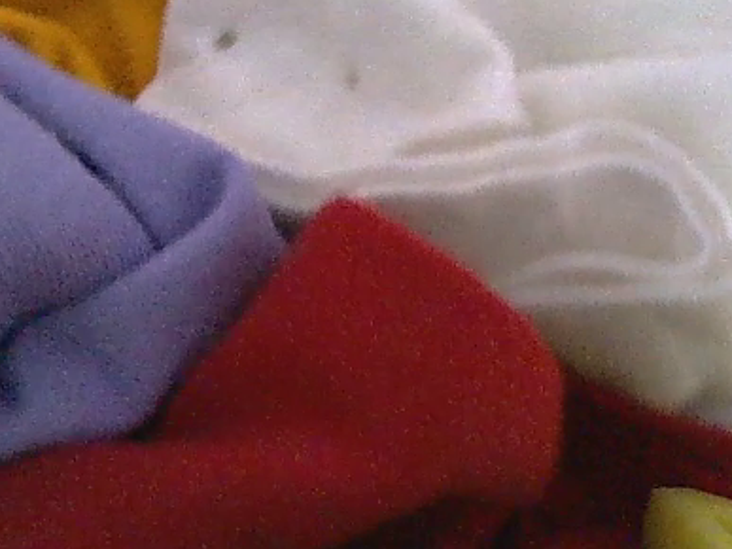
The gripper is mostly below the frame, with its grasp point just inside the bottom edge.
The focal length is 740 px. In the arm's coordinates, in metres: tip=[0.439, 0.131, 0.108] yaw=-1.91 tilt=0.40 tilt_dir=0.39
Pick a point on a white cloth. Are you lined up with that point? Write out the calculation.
White cloth: pixel (481, 69)
Spot straight below the gripper: (442, 528)
Error right in the picture: about 0.003 m
Error up in the picture: about 0.058 m
Picture right, in the arm's axes = (cos(yaw), sin(yaw)) = (cos(-1.91), sin(-1.91)) = (-0.333, -0.943)
Picture up, in the arm's axes = (-sin(yaw), cos(yaw)) = (0.943, -0.333)
Move = error right * picture right + error up * picture up = 0.003 * (-0.333, -0.943) + 0.058 * (0.943, -0.333) = (0.054, -0.022) m
New position = tip + move = (0.439, 0.131) + (0.054, -0.022) = (0.493, 0.109) m
Length of the move = sqrt(0.054^2 + (-0.022)^2) = 0.058 m
Lined up (within 0.02 m)? 0.058 >= 0.02, so no
